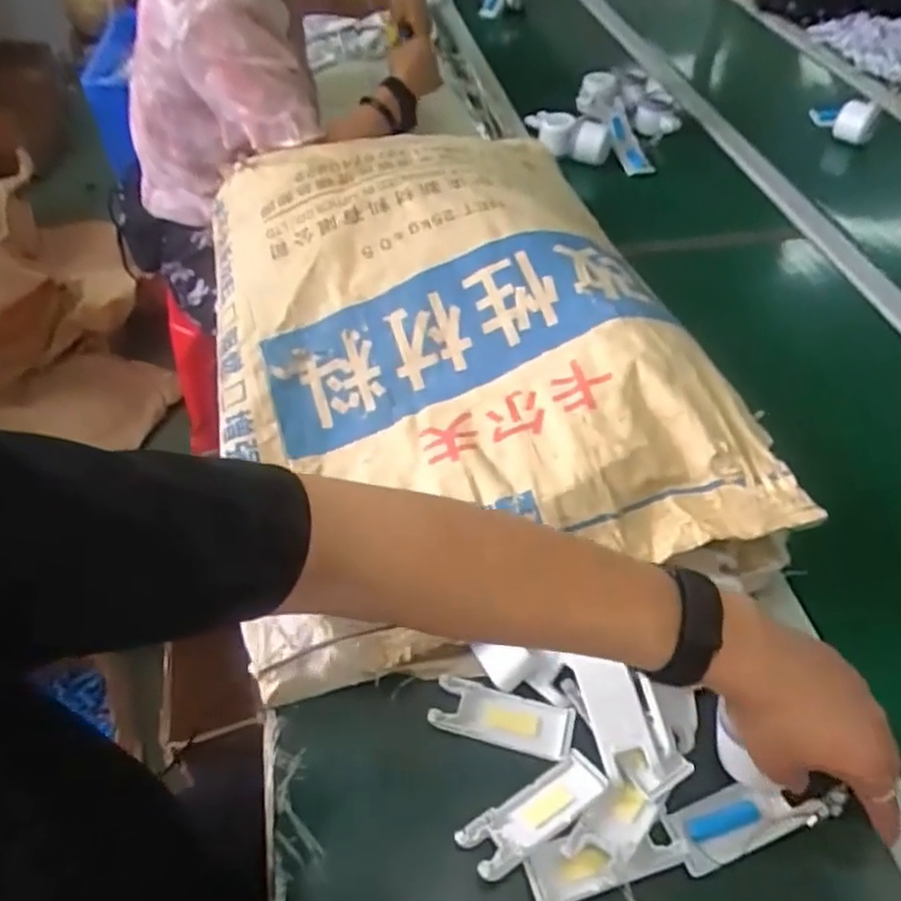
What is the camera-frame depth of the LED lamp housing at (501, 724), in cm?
54.2
